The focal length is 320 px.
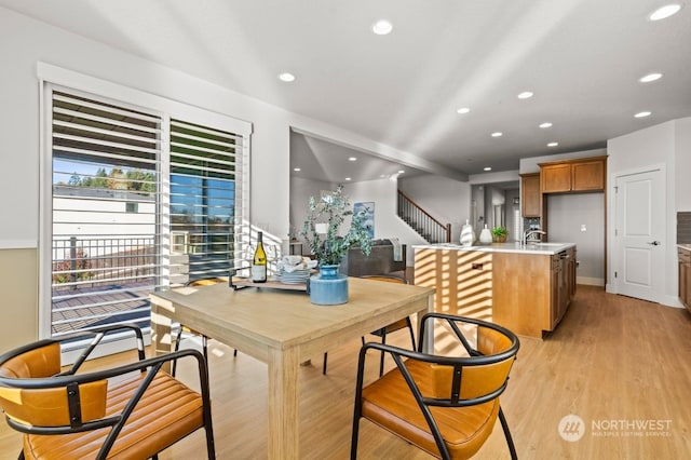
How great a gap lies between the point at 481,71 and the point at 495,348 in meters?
2.88

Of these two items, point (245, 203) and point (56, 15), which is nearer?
point (56, 15)

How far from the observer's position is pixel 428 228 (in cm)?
1009

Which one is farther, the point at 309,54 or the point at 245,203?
the point at 245,203

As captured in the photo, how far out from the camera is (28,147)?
2426 mm

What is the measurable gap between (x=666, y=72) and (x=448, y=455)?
14.0 ft

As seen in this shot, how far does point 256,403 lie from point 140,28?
9.58 ft

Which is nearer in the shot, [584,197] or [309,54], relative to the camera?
[309,54]

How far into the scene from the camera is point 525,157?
7.07 metres

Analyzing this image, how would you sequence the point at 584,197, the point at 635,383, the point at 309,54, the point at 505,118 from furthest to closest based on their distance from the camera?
1. the point at 584,197
2. the point at 505,118
3. the point at 309,54
4. the point at 635,383

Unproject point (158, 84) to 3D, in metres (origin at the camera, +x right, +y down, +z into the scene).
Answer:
(-1.79, -1.39, 3.10)

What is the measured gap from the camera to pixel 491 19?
2400mm

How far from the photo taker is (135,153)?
3.06m

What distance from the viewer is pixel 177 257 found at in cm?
328

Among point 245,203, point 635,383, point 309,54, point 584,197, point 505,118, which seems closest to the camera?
point 635,383

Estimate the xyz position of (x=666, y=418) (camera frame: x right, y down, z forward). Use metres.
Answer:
(1.89, 1.11, 1.91)

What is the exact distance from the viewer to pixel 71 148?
266 cm

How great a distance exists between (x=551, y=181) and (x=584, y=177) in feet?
1.75

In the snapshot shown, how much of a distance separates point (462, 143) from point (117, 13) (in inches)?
206

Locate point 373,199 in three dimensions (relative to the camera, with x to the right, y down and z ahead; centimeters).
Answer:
(85, -95, 1001)

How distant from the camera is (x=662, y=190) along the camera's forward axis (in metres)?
4.84

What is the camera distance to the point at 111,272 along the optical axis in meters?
2.90

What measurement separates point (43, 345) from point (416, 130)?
4.98 metres
